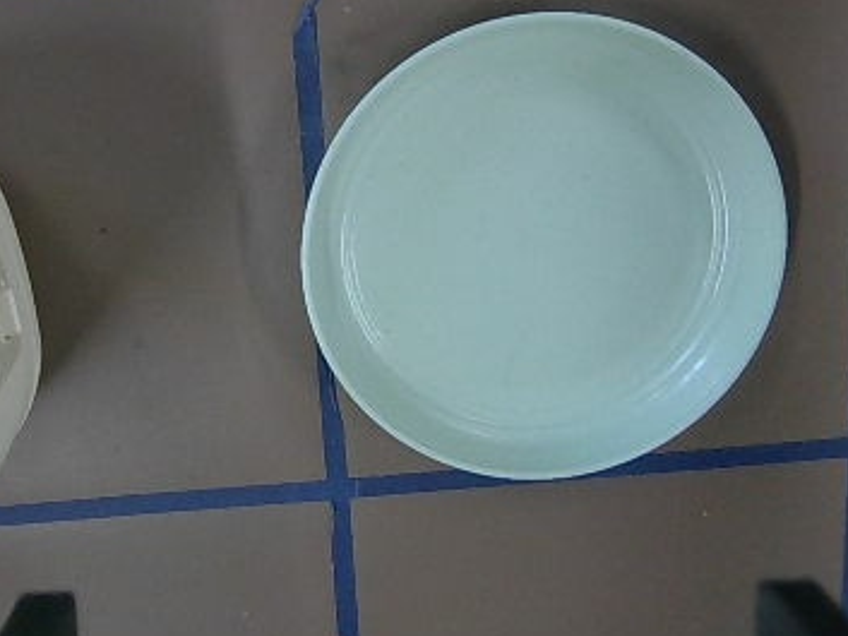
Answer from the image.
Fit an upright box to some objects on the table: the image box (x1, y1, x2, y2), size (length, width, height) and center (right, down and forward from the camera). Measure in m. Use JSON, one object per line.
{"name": "light green plate", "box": [303, 12, 788, 478], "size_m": [0.195, 0.194, 0.020], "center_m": [0.049, -0.029, 0.476]}

